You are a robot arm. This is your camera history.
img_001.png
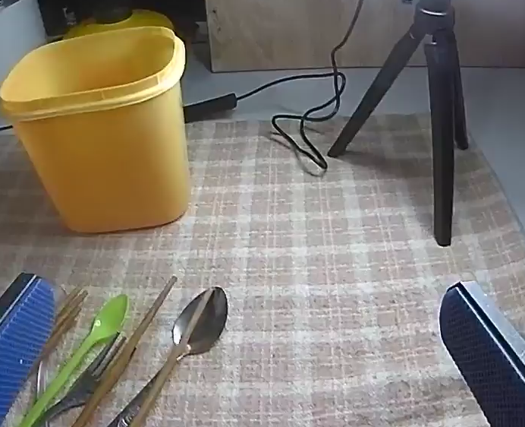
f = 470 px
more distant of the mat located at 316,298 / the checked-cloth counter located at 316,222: checked-cloth counter
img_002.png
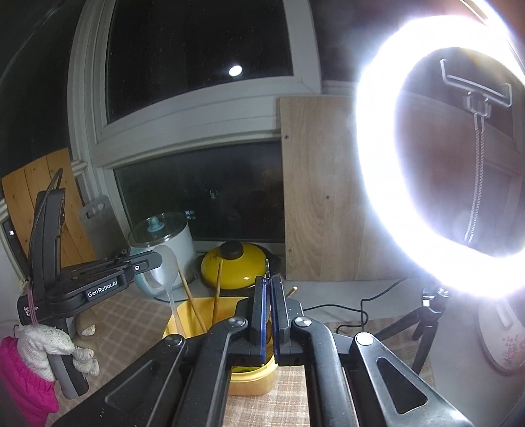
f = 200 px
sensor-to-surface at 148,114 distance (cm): 40.2
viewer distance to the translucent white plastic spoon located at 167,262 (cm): 25.4
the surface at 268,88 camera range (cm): 34.9
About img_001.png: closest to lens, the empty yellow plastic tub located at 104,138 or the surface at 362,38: empty yellow plastic tub located at 104,138
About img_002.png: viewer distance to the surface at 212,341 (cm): 6.5
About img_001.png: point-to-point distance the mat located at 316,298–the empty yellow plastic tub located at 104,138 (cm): 19.3
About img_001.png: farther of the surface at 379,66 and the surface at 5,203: surface at 379,66
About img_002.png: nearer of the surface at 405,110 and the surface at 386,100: surface at 386,100
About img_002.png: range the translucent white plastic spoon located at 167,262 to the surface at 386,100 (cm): 31.5
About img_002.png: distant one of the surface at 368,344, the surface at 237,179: surface at 237,179
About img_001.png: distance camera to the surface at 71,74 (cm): 38.0
